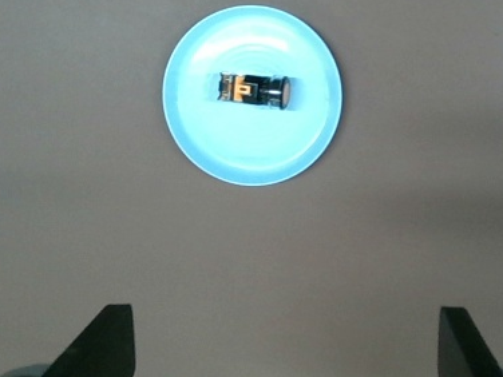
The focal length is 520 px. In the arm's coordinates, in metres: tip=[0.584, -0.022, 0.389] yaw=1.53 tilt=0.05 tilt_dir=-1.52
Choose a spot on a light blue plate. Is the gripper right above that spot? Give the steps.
Light blue plate: at (241, 143)
Spot straight below the gripper: (326, 163)
Gap right in the image ≈ -0.091 m
Gap up in the image ≈ 0.023 m
Image right, in the arm's axes = (cos(yaw), sin(yaw)) = (cos(1.53), sin(1.53)) = (0.041, 0.999)
Image up, in the arm's axes = (-sin(yaw), cos(yaw)) = (-0.999, 0.041)
Move = gap right × image right + gap up × image up = -0.091 × (0.041, 0.999) + 0.023 × (-0.999, 0.041) = (-0.027, -0.090) m
New position = tip + move = (0.584, -0.022) + (-0.027, -0.090) = (0.557, -0.112) m
Distance to move = √((-0.027)² + (-0.090)²) = 0.094 m
Lined up (within 0.02 m)? 0.094 ≥ 0.02, so no
